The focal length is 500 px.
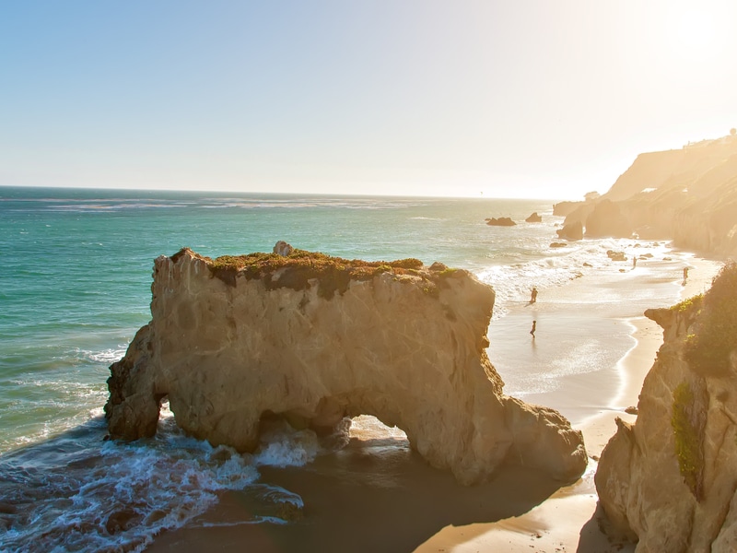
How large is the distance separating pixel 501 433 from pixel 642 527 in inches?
205

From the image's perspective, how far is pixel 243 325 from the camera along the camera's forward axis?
17742mm

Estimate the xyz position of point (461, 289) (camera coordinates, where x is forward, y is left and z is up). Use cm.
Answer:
(1614, -306, -44)

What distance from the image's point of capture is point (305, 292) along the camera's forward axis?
17.0 metres

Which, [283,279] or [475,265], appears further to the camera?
[475,265]

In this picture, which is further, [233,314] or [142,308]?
[142,308]

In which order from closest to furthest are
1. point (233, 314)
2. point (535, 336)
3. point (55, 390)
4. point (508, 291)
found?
point (233, 314) → point (55, 390) → point (535, 336) → point (508, 291)

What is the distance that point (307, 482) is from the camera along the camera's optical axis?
52.6ft

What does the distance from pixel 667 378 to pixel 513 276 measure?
1789 inches

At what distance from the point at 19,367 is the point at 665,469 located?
1135 inches

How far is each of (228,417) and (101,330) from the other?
20.0 metres

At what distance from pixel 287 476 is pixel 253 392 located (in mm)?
3073

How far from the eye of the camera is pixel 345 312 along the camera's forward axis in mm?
16720

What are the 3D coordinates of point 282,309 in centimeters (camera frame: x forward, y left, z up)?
(1720, 293, -113)

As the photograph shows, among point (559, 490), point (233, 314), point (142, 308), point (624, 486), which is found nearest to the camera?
point (624, 486)

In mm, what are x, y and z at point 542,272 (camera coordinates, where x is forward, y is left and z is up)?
(58256, -20825, 480)

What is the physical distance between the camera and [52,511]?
15.0 m

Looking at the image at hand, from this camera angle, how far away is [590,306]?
4053 centimetres

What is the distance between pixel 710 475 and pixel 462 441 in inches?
299

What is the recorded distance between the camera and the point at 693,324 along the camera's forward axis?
35.3 feet

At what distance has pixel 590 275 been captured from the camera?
2196 inches

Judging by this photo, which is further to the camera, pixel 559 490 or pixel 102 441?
pixel 102 441

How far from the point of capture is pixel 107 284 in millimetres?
47931
